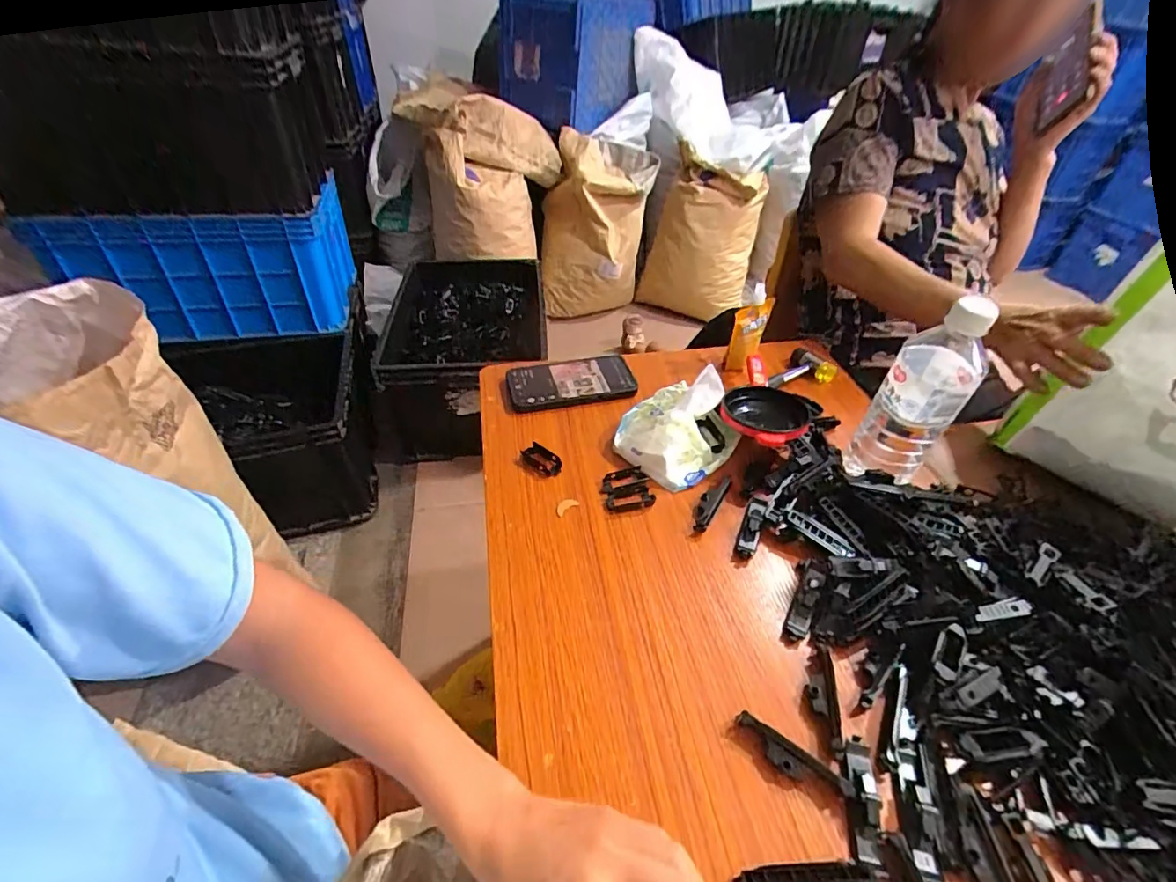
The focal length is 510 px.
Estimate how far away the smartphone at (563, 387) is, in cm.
66.2
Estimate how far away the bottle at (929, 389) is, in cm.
48.7
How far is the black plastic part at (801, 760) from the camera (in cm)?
35.2
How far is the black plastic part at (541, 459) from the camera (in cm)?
56.7
